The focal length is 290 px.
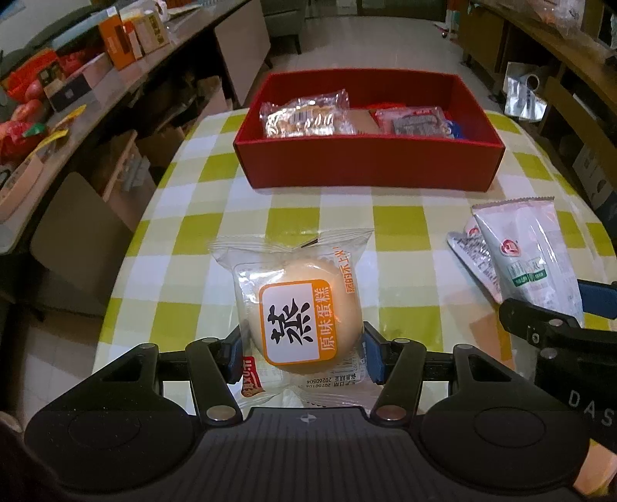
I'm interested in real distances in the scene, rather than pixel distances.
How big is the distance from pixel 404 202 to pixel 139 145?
56.1cm

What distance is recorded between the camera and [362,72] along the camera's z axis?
0.34m

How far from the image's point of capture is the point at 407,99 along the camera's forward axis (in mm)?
365

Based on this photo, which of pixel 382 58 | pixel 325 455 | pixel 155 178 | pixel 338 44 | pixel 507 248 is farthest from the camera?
pixel 338 44

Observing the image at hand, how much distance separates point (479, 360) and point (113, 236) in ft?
1.30

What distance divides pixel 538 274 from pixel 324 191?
23.5 cm

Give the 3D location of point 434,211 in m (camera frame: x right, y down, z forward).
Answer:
(0.131, -0.053, 0.279)

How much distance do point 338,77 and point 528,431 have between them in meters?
0.43

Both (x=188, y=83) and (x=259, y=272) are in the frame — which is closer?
(x=259, y=272)

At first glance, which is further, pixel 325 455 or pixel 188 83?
pixel 188 83

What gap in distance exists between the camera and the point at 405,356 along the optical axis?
3.41 inches

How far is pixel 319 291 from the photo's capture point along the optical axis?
0.12 metres

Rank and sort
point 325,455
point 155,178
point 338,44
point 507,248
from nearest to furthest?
1. point 325,455
2. point 507,248
3. point 155,178
4. point 338,44

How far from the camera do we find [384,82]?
349 mm

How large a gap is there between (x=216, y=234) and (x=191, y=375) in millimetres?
244

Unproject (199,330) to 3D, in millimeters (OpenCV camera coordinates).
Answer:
(-100, 63, 250)

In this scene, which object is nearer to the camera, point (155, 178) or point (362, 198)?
point (362, 198)

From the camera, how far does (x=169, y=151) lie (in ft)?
1.74

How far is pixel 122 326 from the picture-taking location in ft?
0.86

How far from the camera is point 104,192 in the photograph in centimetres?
32.8

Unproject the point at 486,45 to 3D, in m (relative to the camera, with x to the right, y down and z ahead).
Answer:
(0.674, -0.817, 0.700)

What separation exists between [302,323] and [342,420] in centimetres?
6.2

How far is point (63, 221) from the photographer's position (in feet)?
0.75
